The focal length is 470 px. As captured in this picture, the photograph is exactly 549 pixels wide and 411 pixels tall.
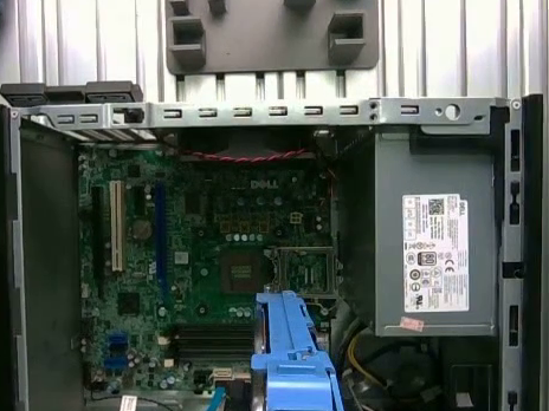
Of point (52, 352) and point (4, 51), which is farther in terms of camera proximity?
point (4, 51)

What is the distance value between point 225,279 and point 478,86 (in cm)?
31.1

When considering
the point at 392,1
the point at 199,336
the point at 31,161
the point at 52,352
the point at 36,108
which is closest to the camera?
the point at 36,108

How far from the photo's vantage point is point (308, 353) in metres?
0.15

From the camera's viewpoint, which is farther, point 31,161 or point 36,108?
point 31,161

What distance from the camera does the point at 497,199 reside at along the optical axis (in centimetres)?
30.8

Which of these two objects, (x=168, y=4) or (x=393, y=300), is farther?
(x=168, y=4)

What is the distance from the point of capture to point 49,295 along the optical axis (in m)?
0.36

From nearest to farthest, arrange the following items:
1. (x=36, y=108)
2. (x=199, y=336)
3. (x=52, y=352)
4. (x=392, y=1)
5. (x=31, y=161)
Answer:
(x=36, y=108)
(x=31, y=161)
(x=52, y=352)
(x=199, y=336)
(x=392, y=1)

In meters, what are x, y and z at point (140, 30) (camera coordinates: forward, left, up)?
(0.463, 0.134, 0.174)

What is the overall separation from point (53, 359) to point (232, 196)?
0.21m

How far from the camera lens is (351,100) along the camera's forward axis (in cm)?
29.5

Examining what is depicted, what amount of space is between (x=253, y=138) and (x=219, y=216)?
15.3cm

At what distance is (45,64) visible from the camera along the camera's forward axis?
460mm

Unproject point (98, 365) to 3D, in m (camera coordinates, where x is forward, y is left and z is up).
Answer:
(0.442, 0.172, -0.157)

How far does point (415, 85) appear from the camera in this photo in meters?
0.47

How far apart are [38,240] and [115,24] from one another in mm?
243

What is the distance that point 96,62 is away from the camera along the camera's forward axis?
1.516 ft

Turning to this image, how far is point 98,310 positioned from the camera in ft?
1.45

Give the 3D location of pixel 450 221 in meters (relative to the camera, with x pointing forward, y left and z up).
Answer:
(0.311, -0.114, -0.011)

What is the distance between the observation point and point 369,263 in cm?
32.8

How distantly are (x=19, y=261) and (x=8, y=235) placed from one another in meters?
0.02
